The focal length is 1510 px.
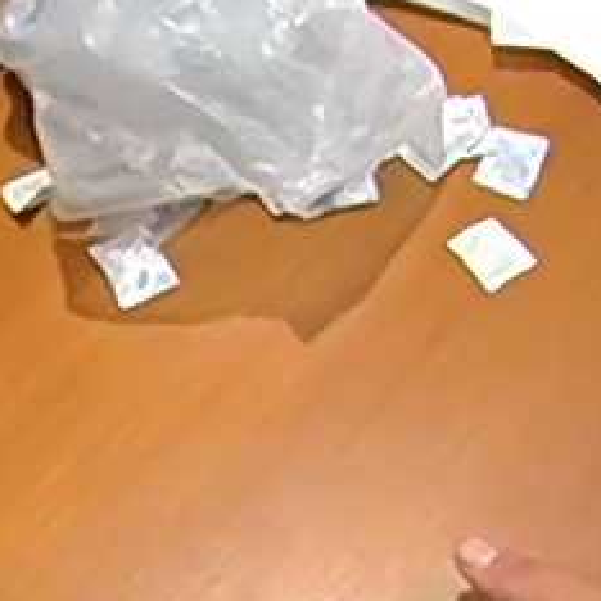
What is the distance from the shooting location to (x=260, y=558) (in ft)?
2.127

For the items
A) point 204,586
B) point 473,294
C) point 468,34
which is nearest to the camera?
point 204,586

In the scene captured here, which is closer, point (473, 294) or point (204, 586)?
point (204, 586)

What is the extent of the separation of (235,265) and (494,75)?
0.176 meters

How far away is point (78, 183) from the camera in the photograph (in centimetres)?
67.1

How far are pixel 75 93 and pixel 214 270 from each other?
108mm

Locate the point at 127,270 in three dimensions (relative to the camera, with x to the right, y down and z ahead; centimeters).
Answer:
(-8.1, -1.4, 72.4)

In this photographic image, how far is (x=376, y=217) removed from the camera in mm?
740

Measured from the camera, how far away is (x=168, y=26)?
656 millimetres

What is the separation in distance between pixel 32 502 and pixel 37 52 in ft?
0.645

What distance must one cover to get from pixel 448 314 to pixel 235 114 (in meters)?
0.142

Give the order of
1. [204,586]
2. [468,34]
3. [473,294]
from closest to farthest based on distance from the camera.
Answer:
[204,586]
[473,294]
[468,34]

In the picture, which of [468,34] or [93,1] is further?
[468,34]

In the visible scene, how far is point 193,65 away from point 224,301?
0.120 metres

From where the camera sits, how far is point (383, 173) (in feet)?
2.460

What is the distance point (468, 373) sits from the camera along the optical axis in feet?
2.286

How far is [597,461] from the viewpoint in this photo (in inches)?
25.97

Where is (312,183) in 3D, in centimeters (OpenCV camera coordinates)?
(0.5, -5.1, 66.2)

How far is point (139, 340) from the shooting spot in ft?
2.324

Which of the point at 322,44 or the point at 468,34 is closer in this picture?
the point at 322,44

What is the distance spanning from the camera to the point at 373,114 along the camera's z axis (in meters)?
0.680

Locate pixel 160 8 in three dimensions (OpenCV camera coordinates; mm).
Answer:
(-59, -125, 658)

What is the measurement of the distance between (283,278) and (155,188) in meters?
0.090
